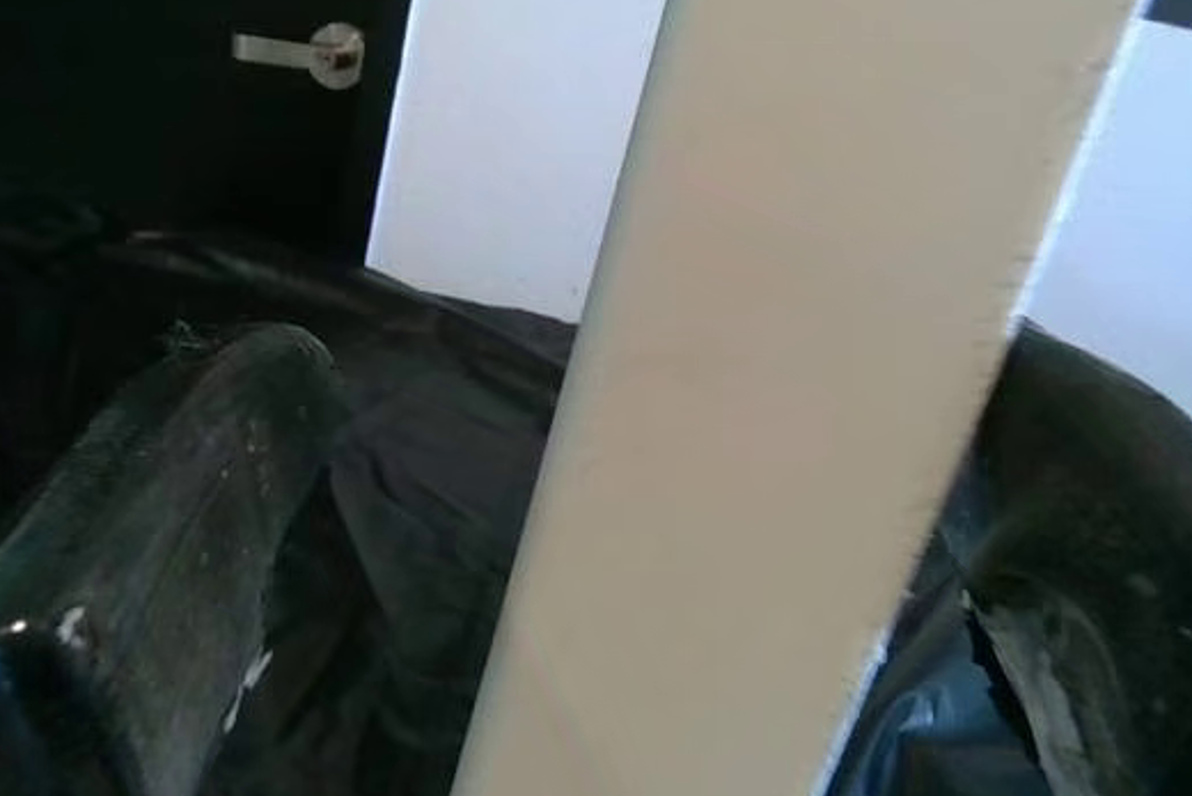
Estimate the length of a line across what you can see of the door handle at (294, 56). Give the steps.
True size ≈ 12.3 cm
Endpoints: (234, 56), (363, 56)
Apparent size = 363 − 234 = 129 px
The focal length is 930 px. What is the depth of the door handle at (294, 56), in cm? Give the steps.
Depth = focal length × true size ÷ apparent size = 930 × 12.3 ÷ 129 = 88.7 cm
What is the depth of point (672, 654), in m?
0.09
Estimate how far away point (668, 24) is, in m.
0.08
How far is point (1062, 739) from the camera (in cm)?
7.1
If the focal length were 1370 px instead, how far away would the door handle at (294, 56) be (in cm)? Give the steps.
Depth = focal length × true size ÷ apparent size = 1370 × 12.3 ÷ 129 = 130.6 cm
